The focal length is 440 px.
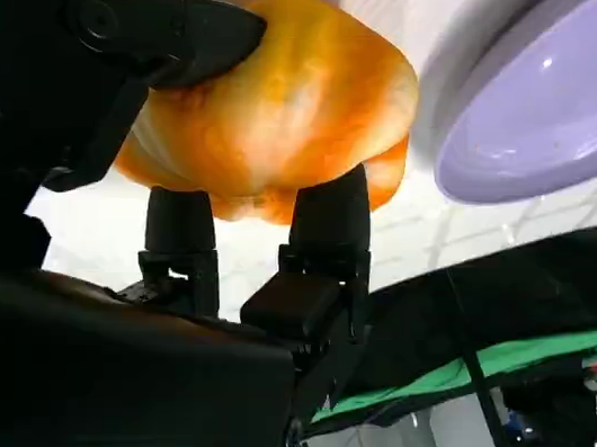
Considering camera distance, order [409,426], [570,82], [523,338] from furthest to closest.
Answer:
[409,426] → [523,338] → [570,82]

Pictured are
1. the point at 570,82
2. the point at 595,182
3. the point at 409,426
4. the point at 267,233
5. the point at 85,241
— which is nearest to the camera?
the point at 570,82

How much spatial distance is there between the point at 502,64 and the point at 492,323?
713 mm

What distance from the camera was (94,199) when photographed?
236mm

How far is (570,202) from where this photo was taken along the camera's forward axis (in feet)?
1.354

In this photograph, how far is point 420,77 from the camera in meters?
0.207

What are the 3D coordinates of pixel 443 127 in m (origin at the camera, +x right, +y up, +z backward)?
(0.075, 0.049, -0.229)

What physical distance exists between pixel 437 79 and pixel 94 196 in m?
0.183

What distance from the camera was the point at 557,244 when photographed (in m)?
0.811

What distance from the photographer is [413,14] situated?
0.561 feet

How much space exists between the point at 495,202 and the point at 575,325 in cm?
64.0

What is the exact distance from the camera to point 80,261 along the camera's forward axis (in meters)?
0.299

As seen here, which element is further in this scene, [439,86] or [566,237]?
[566,237]

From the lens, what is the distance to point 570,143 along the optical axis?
0.288 metres

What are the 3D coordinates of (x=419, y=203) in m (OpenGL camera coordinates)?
(0.092, 0.015, -0.336)

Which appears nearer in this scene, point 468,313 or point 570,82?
point 570,82

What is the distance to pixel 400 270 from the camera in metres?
0.490

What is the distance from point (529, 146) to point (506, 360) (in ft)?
2.385

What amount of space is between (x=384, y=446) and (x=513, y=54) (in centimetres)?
161.7

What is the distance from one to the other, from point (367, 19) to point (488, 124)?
121 millimetres

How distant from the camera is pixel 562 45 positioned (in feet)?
0.682

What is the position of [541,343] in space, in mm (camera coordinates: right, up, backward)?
(458, -228, -815)

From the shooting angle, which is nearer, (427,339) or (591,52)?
(591,52)
